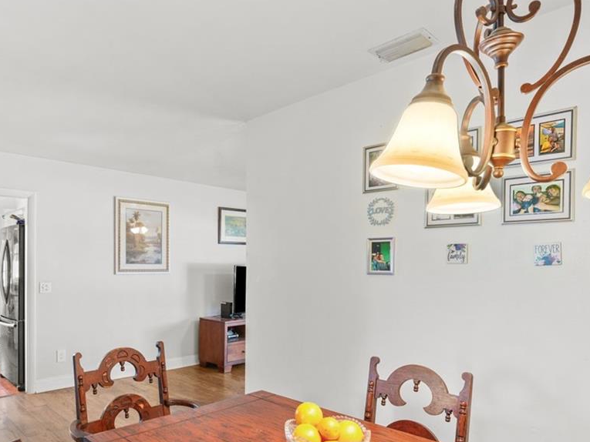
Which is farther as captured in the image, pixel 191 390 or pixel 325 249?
pixel 191 390

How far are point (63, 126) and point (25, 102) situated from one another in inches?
20.7

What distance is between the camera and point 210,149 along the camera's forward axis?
4.32 m

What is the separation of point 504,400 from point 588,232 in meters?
0.80

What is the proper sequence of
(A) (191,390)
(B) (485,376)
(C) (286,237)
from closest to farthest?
(B) (485,376) → (C) (286,237) → (A) (191,390)

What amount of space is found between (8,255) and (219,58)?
3.65m

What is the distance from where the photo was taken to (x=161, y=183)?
214 inches

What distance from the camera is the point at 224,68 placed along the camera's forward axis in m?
2.64

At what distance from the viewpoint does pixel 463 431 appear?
1699 millimetres

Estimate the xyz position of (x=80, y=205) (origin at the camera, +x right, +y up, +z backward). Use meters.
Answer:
(-2.31, 0.16, -4.59)

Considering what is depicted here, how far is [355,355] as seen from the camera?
8.91ft

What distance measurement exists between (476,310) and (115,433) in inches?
68.2

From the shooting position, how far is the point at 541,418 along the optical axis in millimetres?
2088

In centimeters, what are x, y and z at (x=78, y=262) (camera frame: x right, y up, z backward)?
(-232, -45, -451)

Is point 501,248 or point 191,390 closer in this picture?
point 501,248

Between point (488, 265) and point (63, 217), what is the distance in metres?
3.94

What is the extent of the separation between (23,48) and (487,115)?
222cm

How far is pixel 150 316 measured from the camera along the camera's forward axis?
5.17 meters

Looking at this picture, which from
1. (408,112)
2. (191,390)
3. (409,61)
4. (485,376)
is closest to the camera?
(408,112)

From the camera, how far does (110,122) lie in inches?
134

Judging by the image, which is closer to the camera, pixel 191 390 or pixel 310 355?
pixel 310 355

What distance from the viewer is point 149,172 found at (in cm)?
514

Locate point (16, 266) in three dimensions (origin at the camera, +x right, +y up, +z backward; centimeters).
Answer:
(-294, -47, -436)
